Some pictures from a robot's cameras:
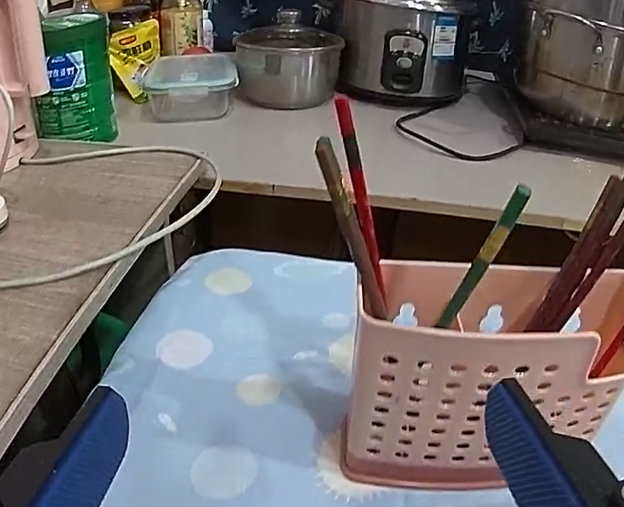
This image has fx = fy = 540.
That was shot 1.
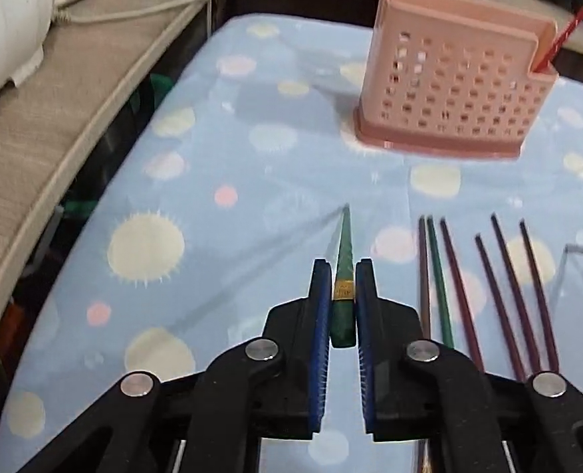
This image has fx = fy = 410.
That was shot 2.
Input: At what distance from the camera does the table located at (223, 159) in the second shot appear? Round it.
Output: That's 36 cm.
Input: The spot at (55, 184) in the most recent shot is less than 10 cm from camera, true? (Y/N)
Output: N.
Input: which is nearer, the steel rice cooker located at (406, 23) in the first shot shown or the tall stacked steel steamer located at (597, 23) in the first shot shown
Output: The tall stacked steel steamer, by the look of it.
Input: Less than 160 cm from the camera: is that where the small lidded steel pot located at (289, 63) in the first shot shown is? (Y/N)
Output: Y.
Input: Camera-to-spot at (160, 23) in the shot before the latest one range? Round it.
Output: I'd say 95 cm.
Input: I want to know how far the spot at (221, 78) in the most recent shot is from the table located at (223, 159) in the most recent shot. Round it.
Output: I'd say 13 cm.
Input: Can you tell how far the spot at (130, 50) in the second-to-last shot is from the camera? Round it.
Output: About 87 cm.
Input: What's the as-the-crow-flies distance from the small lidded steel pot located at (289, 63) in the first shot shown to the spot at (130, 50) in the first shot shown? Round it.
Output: Estimated: 30 cm.
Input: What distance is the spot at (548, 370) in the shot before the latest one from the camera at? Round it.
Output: Roughly 28 cm from the viewpoint.
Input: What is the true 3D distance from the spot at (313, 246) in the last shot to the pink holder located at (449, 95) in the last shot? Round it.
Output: I get 18 cm.
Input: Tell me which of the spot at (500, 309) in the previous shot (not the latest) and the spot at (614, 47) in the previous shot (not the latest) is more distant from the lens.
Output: The more distant is the spot at (614, 47) in the previous shot (not the latest).
